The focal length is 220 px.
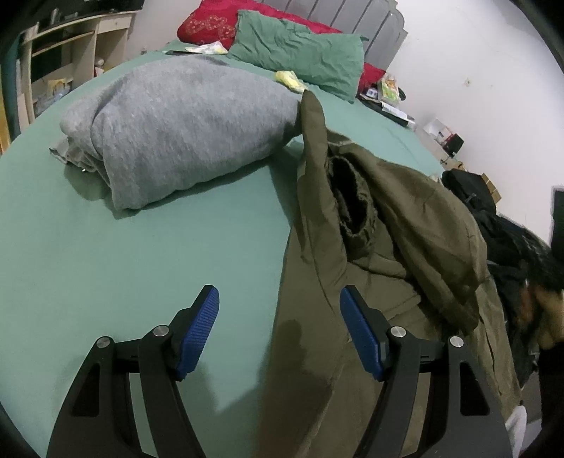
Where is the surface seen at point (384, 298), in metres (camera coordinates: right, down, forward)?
(0.118, 0.075, 0.215)

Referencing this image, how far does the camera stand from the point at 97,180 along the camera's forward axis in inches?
7.10

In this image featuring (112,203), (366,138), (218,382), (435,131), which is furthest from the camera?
(435,131)

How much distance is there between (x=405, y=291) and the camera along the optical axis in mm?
232

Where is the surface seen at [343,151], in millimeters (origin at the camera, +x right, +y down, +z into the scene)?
(85, -105, 267)

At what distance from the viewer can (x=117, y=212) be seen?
0.17m

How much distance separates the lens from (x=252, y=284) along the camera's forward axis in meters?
0.19

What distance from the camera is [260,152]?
243mm

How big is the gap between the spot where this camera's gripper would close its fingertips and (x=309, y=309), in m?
0.06

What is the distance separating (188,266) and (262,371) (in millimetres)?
106

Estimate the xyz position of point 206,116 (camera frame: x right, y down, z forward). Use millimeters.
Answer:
(-66, -104, 171)

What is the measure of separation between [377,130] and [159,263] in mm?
780

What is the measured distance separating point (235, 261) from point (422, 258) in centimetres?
21.4

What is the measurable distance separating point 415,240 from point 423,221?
0.085 feet

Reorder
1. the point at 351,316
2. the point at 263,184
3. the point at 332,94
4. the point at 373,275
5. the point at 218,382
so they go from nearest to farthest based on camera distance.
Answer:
the point at 351,316, the point at 218,382, the point at 373,275, the point at 263,184, the point at 332,94

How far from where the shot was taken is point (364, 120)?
26.86 inches

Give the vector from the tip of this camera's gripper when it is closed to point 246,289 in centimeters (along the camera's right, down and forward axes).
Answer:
(-2.8, 1.5, 5.0)

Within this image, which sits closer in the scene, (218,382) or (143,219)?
(218,382)

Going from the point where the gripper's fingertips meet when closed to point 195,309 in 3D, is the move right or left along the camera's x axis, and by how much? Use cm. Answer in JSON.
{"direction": "left", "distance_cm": 3.5}

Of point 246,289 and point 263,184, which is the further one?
point 263,184

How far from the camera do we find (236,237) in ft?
0.68

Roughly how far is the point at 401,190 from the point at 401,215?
34 mm

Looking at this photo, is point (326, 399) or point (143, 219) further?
point (143, 219)

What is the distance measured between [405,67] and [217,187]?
199.4cm

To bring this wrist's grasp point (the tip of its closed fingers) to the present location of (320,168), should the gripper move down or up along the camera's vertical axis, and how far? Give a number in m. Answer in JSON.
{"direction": "up", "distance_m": 0.095}

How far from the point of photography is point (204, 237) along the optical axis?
195 mm

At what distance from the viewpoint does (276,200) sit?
10.19 inches
